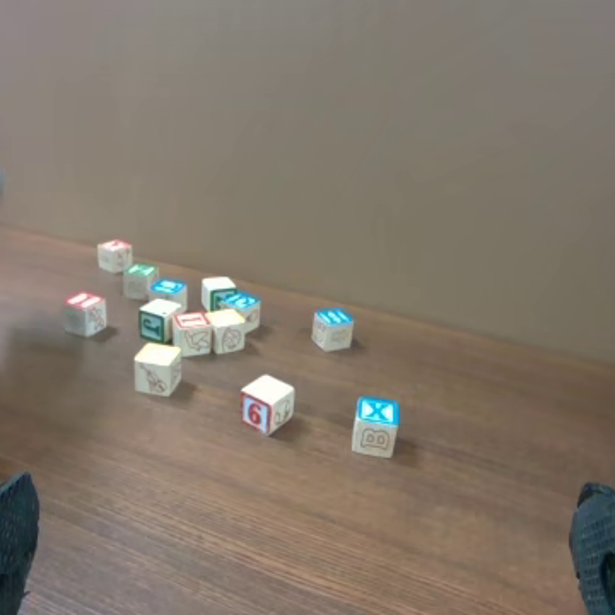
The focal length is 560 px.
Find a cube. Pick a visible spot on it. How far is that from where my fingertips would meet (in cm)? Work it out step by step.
Where the fingertips would meet: pixel (304, 509), depth ~ 9.5 cm
Cube: pixel (267, 393), depth ~ 41.3 cm
Ahead = object depth - fingertip depth = 41.3 - 9.5 = 31.8 cm
Right of the fingertips ~ -2.8 cm
Down from the fingertips ~ 3.0 cm
Total distance = sqrt(ahead**2 + right**2 + down**2) = sqrt(31.8**2 + (-2.8)**2 + 3.0**2) = 32.1 cm
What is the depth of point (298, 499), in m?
0.359
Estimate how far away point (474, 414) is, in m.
0.470
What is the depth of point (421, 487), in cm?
38.1
